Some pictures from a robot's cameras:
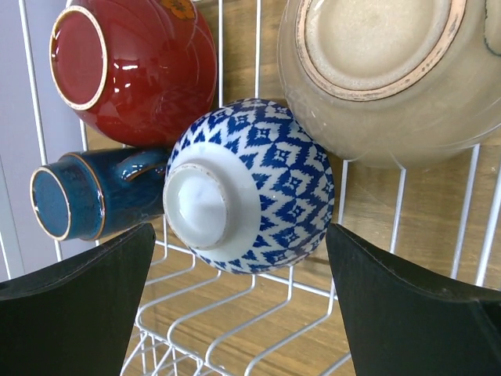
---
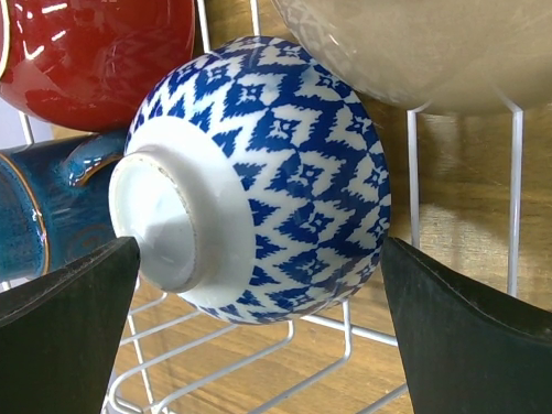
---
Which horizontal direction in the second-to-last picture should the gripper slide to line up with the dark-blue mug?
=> Left
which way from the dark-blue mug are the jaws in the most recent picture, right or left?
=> Right
